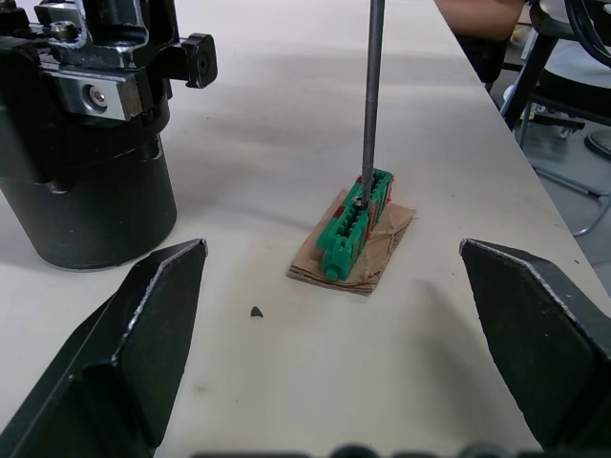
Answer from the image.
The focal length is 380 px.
Prompt: Now find how far the ridged green plastic block at (355, 225) is from the point at (152, 122).
Response: Somewhere around 6.6 centimetres.

Prompt: Tell me how far into the scene the point at (152, 122) sits, measured from the camera.
Response: 10.1 centimetres or so.

Prompt: Please compute the straight-line distance between the point at (84, 99) and the point at (522, 184).
Response: approx 16.7 centimetres

Prompt: How long would a straight line from the point at (277, 223) to the point at (29, 157) be?
Response: Best guess: 7.7 centimetres.

Prompt: Can you tell if the point at (522, 184) is closer to the camera than the ridged green plastic block at (355, 225)? Write 1 for yes and 0 for no.
Response: 0

Prompt: How far away from the viewer does the point at (275, 297) sit?
Response: The depth is 11.2 centimetres.

Prompt: Range to the point at (198, 41)?
Response: Estimated at 9.0 centimetres.

